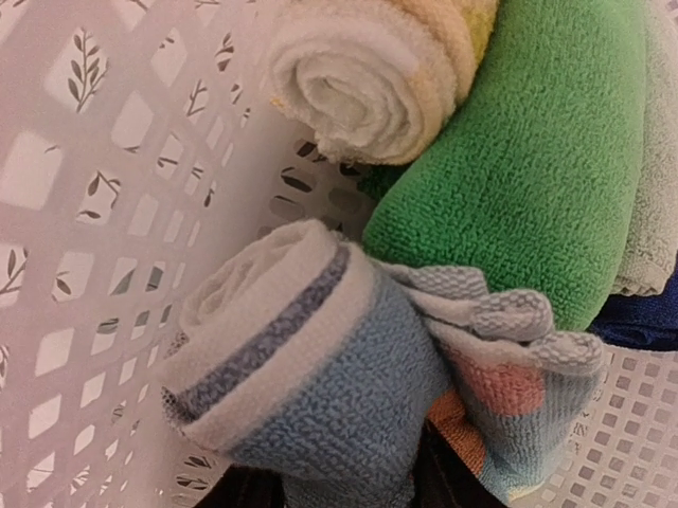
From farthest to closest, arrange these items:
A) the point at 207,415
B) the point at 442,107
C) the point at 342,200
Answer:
the point at 342,200 > the point at 442,107 > the point at 207,415

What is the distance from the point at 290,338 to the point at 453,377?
3.7cm

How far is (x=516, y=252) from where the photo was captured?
0.222 ft

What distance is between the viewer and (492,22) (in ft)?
0.205

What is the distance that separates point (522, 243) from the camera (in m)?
0.067

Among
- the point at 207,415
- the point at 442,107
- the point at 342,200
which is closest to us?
the point at 207,415

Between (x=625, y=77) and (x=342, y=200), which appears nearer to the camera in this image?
(x=625, y=77)

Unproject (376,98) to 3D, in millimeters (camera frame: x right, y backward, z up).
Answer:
(7, -65, 29)

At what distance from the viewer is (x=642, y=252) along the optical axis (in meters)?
0.086

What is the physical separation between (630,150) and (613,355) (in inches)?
5.13

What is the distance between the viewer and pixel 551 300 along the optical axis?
6.3cm

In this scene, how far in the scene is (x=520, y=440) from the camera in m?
0.063

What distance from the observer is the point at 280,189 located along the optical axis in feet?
0.338

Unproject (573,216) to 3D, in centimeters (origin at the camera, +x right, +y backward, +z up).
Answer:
(4.8, -6.3, 0.7)

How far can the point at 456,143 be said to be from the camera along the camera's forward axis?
0.229 ft

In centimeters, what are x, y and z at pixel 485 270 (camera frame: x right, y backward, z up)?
(2.9, -6.9, -0.4)

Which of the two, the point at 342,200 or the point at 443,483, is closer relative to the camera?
the point at 443,483

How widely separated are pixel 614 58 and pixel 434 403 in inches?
3.60

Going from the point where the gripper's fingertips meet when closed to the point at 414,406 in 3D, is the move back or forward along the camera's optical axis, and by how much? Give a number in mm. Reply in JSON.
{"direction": "back", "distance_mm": 34}

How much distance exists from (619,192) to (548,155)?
0.074ft

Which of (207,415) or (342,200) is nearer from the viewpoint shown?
(207,415)

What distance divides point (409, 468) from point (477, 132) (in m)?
0.070

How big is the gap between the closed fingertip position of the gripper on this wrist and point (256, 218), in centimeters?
6.7

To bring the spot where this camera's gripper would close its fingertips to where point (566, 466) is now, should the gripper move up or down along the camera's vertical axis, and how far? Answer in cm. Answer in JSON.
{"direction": "down", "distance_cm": 5.7}

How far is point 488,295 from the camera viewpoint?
0.061 meters

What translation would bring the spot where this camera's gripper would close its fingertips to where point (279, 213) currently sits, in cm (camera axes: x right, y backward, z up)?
(-1.9, -1.0, 6.3)

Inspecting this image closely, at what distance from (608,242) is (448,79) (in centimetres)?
5.0
